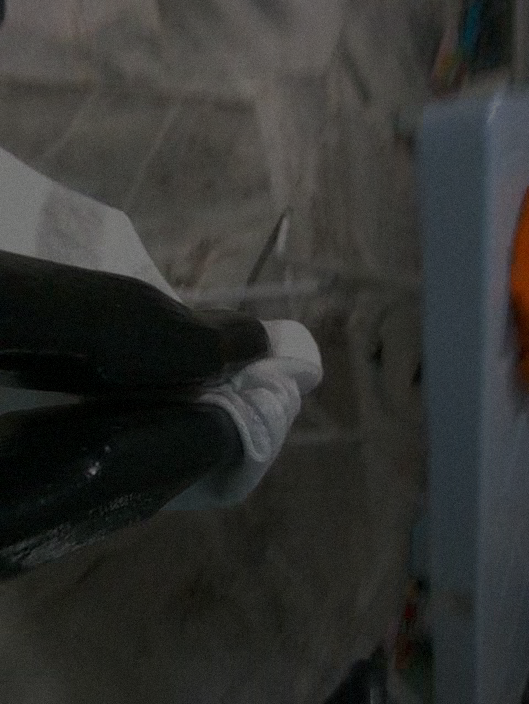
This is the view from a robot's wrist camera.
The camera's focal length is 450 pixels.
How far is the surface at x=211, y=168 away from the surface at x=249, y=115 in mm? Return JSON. {"result_mm": 190}
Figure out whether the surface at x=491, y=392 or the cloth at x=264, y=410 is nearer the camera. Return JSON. {"result": "cloth at x=264, y=410"}
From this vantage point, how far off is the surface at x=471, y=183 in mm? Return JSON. {"result_mm": 280}
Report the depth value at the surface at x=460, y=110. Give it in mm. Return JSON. {"result_mm": 272}
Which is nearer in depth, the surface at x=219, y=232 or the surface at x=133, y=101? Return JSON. {"result": "surface at x=133, y=101"}
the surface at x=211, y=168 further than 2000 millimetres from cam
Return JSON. {"result": false}
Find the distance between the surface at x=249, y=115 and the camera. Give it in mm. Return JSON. {"result_mm": 1093}
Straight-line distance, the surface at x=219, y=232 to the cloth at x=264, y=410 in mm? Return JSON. {"result_mm": 1035}
